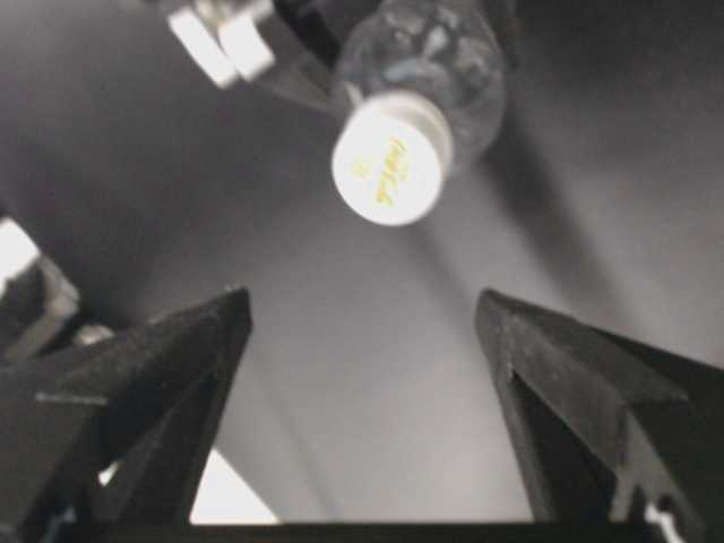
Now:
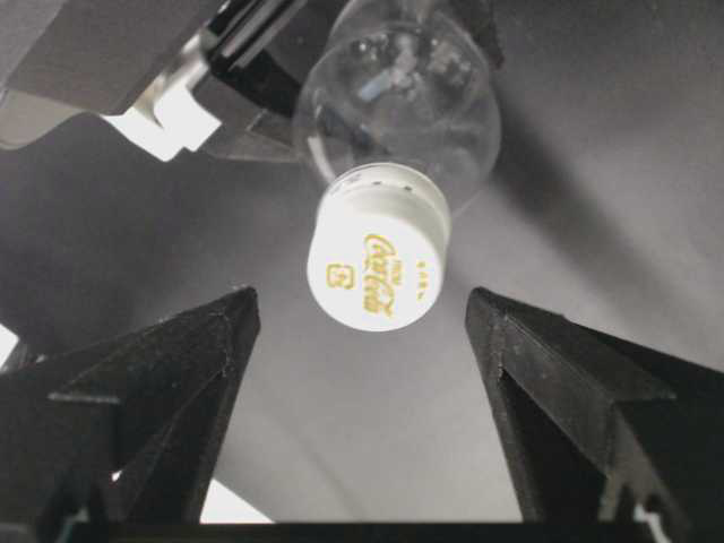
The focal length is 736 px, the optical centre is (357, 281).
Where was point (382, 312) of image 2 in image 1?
[385, 203]
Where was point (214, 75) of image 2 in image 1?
[277, 15]
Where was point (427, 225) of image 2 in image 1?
[435, 140]
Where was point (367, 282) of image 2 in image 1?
[380, 176]
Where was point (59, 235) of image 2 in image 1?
[92, 150]
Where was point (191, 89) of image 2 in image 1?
[256, 23]
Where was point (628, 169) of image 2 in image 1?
[608, 190]
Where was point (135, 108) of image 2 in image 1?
[203, 31]
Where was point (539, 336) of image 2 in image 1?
on the gripper
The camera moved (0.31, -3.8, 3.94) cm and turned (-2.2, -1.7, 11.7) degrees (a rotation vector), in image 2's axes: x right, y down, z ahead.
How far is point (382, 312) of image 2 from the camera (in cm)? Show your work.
Match in image 1: (385, 203)
Lens distortion: small
Without the rotation = (385, 203) rotated by (2.2, 1.7, -11.7) degrees = (388, 168)
Parallax in y = 168 - 312 = -144 px
Pixels from centre = 168 - 281 = -113 px
Depth = (focal length * move down - pixels from centre * move ahead) / parallax = (736 * (-3.8) - (-113) * 3.94) / (-144) = (-2796.8 - (-445.22)) / (-144) = -2351.58 / (-144) = 16.3 cm
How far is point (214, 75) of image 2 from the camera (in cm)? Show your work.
Match in image 1: (277, 15)
Lens distortion: small
Without the rotation = (277, 15) rotated by (2.2, 1.7, -11.7) degrees = (242, 4)
Parallax in y = 4 - 75 = -71 px
Pixels from centre = 4 - 281 = -277 px
Depth = (focal length * move down - pixels from centre * move ahead) / parallax = (736 * (-3.8) - (-277) * 3.94) / (-71) = (-2796.8 - (-1091.38)) / (-71) = -1705.42 / (-71) = 24.0 cm
